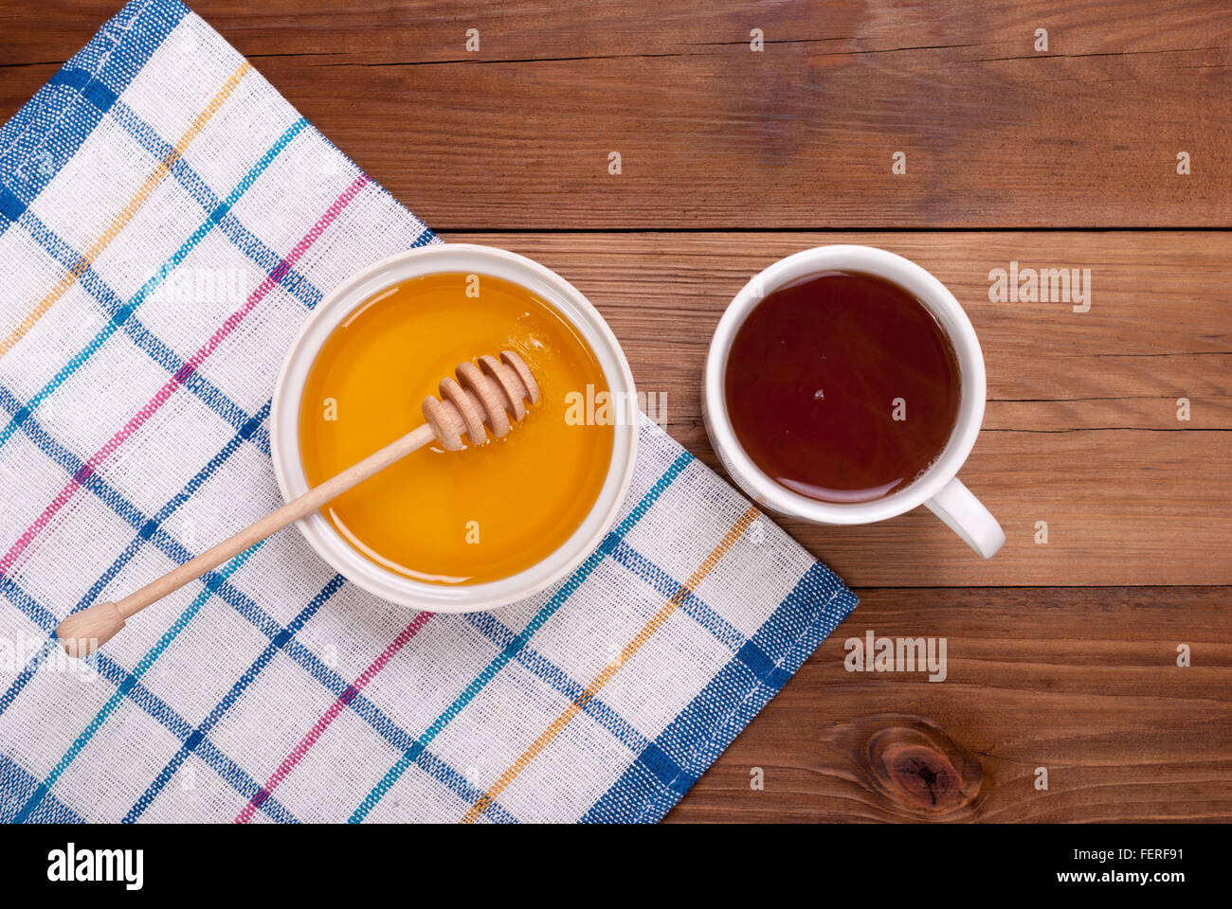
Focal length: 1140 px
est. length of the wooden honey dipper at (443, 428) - 6 in
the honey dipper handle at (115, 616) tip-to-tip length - 5 in
